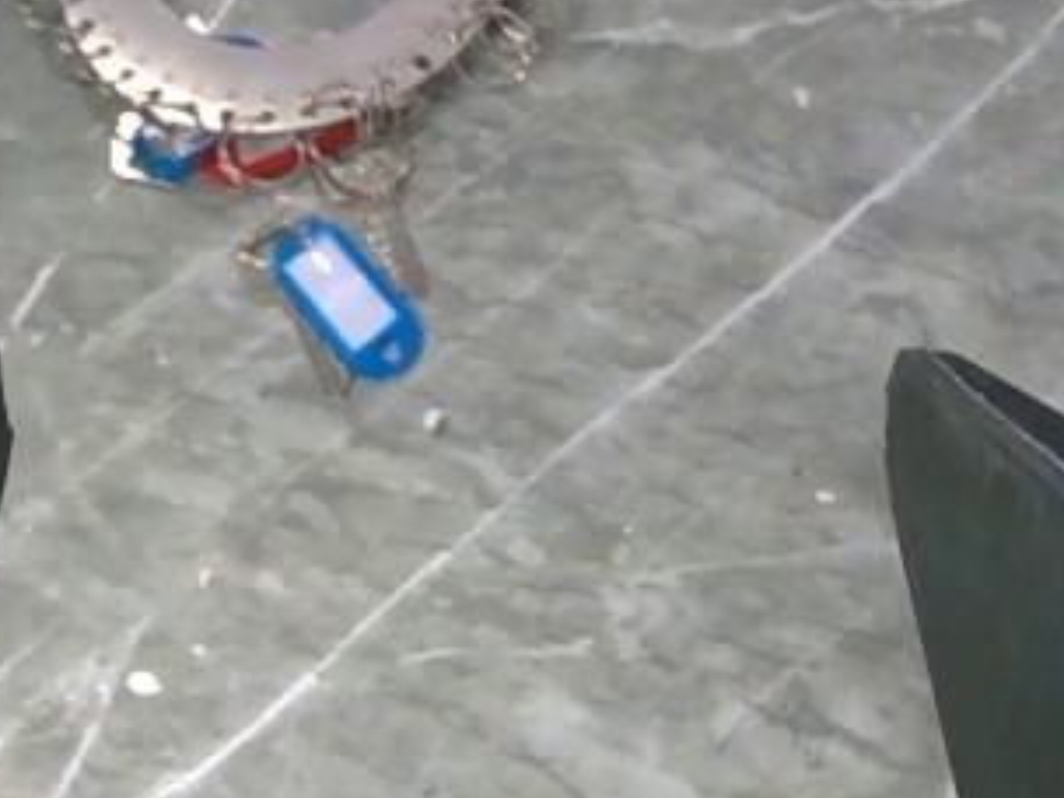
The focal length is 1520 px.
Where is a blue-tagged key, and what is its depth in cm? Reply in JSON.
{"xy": [351, 302], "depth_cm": 39.7}
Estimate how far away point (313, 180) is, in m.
0.418
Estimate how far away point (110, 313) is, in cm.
41.0
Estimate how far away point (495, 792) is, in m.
0.351
